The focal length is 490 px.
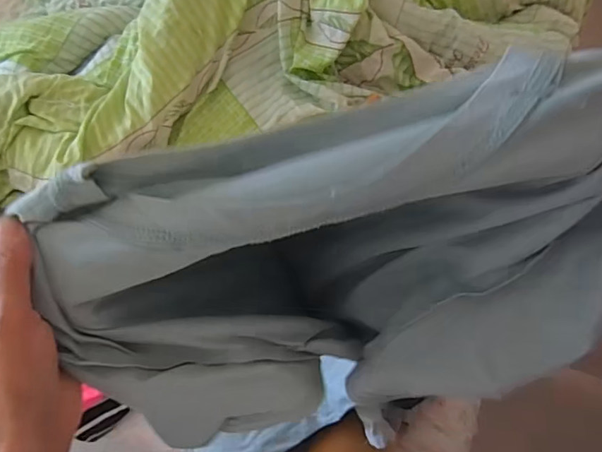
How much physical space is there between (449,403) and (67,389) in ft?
2.238

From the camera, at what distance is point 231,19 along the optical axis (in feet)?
2.961

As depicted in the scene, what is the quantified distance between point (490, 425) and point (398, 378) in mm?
654

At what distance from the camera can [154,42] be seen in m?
0.851

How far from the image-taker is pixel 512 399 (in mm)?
841

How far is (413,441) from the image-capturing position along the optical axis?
745mm

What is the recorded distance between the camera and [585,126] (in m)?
0.233

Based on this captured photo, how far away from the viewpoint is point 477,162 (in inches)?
9.15

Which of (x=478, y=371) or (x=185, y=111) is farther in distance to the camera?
(x=185, y=111)

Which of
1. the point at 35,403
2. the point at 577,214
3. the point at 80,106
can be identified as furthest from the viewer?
the point at 80,106

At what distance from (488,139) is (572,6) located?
112.3 centimetres

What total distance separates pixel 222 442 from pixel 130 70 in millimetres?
664

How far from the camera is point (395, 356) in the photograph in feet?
1.024

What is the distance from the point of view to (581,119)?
23.1cm

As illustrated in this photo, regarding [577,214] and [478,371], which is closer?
[577,214]

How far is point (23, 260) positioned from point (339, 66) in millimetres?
812

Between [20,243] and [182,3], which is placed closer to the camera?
[20,243]

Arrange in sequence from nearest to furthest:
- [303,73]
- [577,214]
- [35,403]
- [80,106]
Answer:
[35,403], [577,214], [80,106], [303,73]

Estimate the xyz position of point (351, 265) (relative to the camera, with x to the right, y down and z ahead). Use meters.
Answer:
(0.036, 0.030, 0.369)

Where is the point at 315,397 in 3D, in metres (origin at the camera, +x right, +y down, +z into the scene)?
(0.009, 0.118, 0.332)

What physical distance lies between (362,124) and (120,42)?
854 millimetres

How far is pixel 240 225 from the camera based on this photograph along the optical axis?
232mm

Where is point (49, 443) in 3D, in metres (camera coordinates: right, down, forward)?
(-0.123, 0.105, 0.220)
